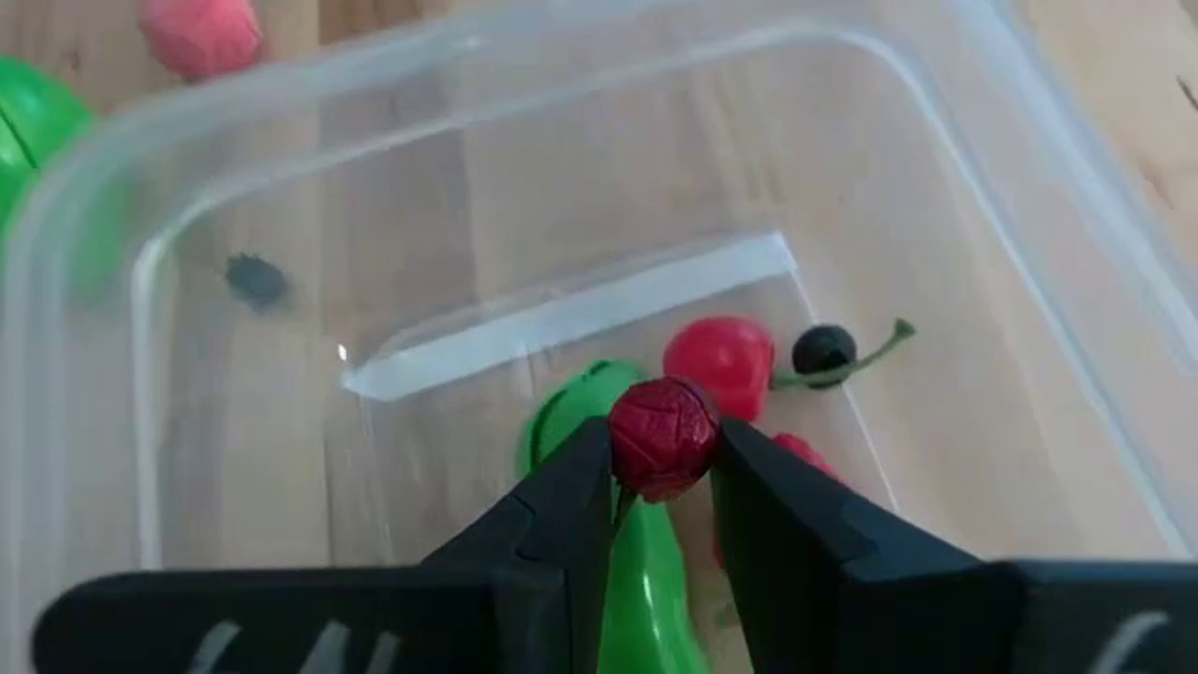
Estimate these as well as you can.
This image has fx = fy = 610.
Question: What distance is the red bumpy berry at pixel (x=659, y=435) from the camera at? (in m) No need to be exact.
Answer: 0.09

